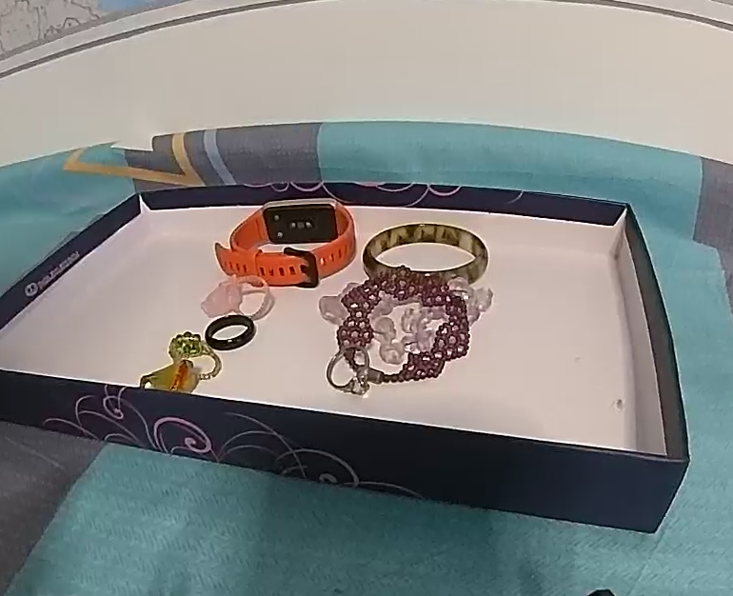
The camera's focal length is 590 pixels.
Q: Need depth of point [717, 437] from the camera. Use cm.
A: 18.1
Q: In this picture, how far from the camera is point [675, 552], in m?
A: 0.142
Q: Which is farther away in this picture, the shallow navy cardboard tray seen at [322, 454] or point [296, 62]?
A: point [296, 62]
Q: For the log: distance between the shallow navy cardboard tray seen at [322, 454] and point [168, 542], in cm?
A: 5.6
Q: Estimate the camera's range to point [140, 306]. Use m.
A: 0.287
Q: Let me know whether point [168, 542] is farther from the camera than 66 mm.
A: Yep
